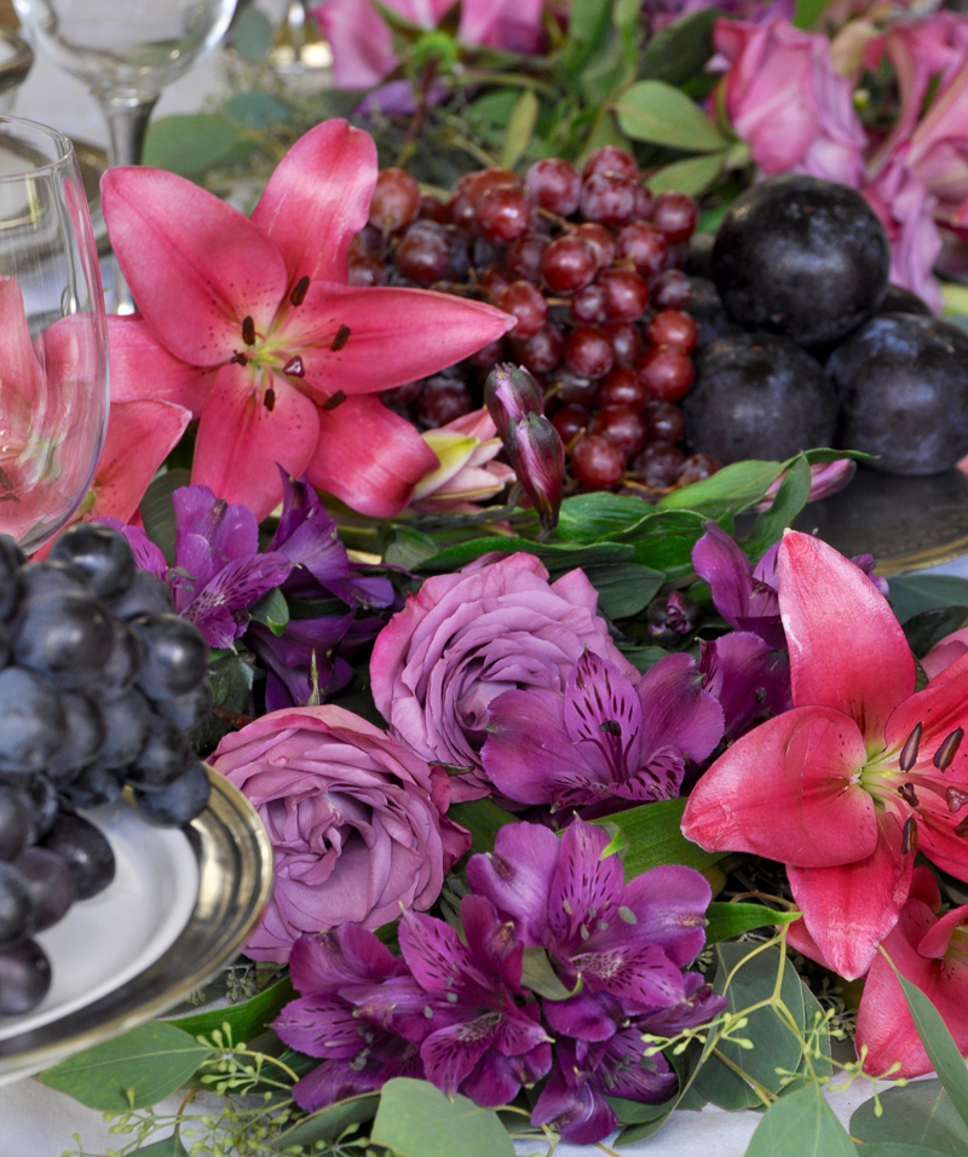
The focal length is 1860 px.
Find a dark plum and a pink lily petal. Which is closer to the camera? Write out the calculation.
Dark plum: pixel (801, 259), depth ≈ 69.1 cm
Pink lily petal: pixel (386, 334), depth ≈ 58.0 cm
Depths: 58.0 < 69.1
Closer: pink lily petal
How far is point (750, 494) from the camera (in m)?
0.582
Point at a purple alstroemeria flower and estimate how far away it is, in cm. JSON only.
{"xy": [595, 919], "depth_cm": 44.8}
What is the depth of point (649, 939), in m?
0.447
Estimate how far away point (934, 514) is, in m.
0.655
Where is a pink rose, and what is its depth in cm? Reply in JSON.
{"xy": [482, 654], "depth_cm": 50.5}
